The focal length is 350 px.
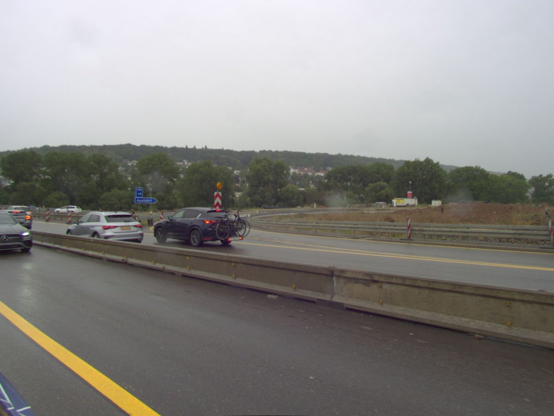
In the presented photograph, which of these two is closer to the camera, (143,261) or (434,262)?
(143,261)

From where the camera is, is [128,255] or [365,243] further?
[365,243]

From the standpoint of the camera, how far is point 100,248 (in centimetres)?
1082

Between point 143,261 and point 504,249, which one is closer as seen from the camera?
point 143,261

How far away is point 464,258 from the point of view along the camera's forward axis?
10915 mm

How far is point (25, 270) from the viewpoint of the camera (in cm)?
876

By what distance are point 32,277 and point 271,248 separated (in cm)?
826

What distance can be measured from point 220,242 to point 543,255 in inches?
445

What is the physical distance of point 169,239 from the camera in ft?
50.9

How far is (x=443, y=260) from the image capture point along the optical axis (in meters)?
10.6

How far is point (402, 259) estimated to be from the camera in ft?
35.1

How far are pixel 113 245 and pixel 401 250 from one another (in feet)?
33.6

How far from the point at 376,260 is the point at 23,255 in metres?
11.8

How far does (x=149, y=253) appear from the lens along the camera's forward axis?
8896mm

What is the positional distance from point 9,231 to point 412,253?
14738 millimetres

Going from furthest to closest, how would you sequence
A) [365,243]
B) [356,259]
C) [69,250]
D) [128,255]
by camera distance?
1. [365,243]
2. [69,250]
3. [356,259]
4. [128,255]

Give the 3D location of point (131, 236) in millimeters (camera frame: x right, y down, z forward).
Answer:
(-5356, 1009, 12556)

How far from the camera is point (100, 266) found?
9954mm

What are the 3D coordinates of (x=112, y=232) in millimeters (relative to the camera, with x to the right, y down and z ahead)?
(-5928, 860, 12329)

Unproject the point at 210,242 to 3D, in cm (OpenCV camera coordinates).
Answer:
(-264, 132, 1364)

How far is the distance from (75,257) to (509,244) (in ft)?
57.3

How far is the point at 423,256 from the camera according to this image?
11.8 meters

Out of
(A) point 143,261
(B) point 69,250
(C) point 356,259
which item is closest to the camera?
(A) point 143,261
